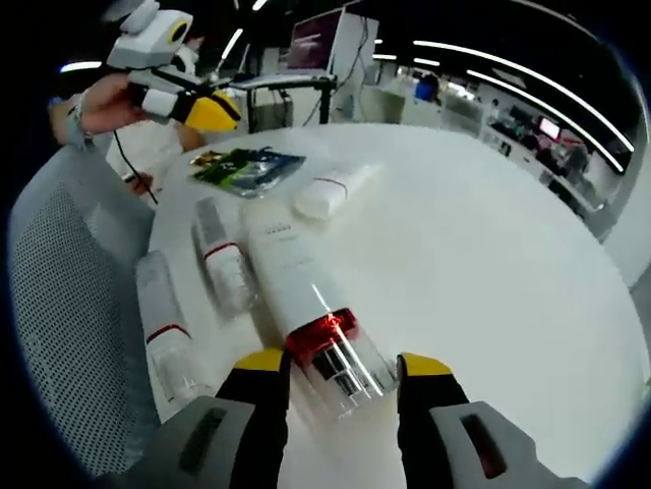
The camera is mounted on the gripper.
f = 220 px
Which one's nearer, the white table near x=488, y=245 or the dark foil sachet near x=244, y=168?
The white table.
Which one's nearer, the broad cap near x=328, y=195 or the slim tube near x=226, y=260?
The slim tube.
Which one's nearer, point x=351, y=205 or point x=341, y=141?
Point x=351, y=205.
Which one's nearer, the large white bottle near x=295, y=290 or point x=382, y=239?
The large white bottle near x=295, y=290.
